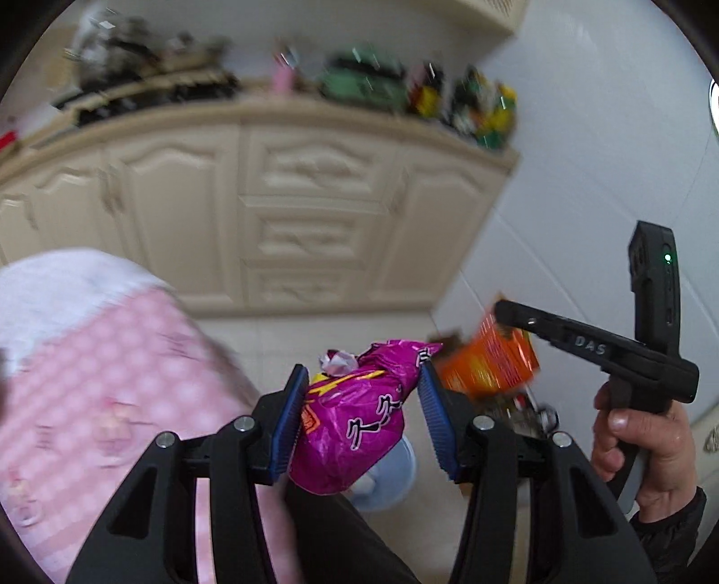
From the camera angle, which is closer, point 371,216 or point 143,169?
point 143,169

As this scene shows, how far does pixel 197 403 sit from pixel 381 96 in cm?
80.9

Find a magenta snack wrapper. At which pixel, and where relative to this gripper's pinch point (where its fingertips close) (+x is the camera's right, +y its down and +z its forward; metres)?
(355, 418), offset (-0.002, 0.006, -0.040)

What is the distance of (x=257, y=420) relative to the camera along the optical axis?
7.4 cm

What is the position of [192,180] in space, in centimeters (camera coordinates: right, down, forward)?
(-43.2, -30.5, 55.9)

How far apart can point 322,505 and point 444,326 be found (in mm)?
1038

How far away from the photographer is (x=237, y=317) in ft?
3.290

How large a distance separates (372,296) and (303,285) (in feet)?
0.938

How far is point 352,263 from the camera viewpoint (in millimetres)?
930

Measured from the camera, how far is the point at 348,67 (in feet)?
1.852

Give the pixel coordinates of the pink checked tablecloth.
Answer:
[90,382]

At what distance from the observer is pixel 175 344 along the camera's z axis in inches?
6.63

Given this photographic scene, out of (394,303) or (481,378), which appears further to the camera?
(394,303)

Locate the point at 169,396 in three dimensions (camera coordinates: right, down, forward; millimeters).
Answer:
(-127, 63, 142)

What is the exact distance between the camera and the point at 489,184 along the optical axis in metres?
0.794

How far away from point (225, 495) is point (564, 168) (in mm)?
914

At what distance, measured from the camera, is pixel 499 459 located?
0.186 feet

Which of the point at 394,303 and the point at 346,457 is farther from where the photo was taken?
the point at 394,303

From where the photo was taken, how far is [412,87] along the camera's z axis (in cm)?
76.0
